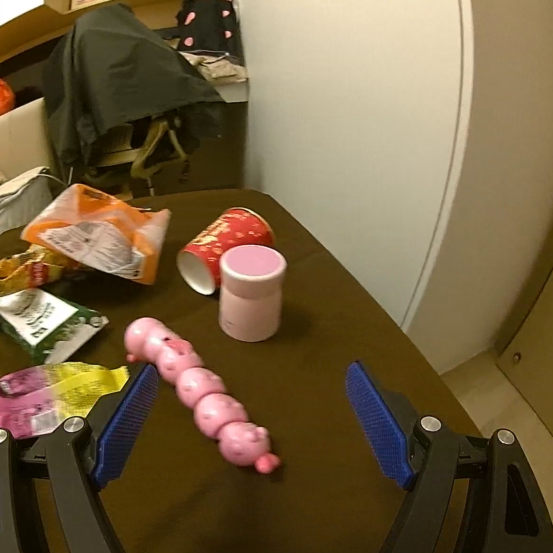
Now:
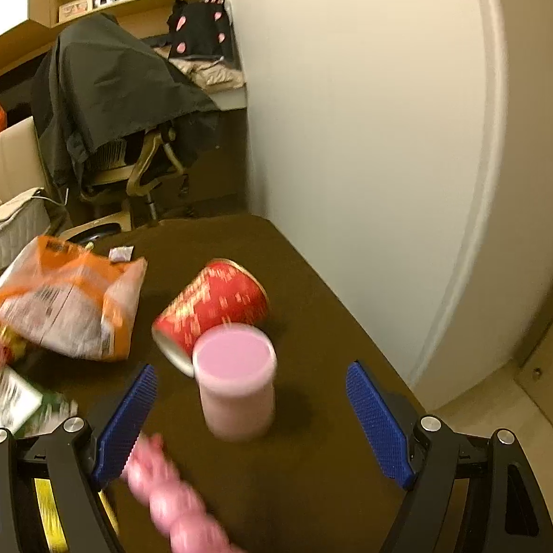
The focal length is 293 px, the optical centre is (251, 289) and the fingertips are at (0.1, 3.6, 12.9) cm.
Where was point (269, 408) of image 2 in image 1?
[276, 314]
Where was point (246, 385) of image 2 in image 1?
[262, 281]
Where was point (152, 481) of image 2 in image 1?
[181, 363]
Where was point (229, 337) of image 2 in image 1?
[248, 247]
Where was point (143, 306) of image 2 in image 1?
[165, 247]
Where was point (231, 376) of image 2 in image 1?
[251, 271]
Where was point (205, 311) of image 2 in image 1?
[226, 239]
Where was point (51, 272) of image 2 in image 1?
[87, 213]
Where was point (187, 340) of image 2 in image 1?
[210, 259]
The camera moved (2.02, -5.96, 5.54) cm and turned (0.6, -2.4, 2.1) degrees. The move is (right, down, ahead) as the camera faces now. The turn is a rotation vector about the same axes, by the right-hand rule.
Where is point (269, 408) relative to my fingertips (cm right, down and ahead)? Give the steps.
Same point in image 1: (276, 314)
Lens distortion: too large to triangulate
Depth by eye ≈ 18.2 cm
Right of the camera ≈ 1.2 cm
Down from the camera ≈ 7.9 cm
Offset = (right, down, depth) - fingertips = (1.2, 7.9, 18.2) - (0.1, 3.6, 12.9) = (1.1, 4.3, 5.3) cm
Between the fingers? no
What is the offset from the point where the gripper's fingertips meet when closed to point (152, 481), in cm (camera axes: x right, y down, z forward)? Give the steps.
Same point in image 1: (181, 363)
Lens distortion: too large to triangulate
Depth by eye ≈ 13.5 cm
Right of the camera ≈ -5.7 cm
Down from the camera ≈ 11.1 cm
Offset = (right, down, depth) - fingertips = (-5.7, 11.1, 13.5) - (0.1, 3.6, 12.9) = (-5.8, 7.5, 0.6) cm
Between the fingers? no
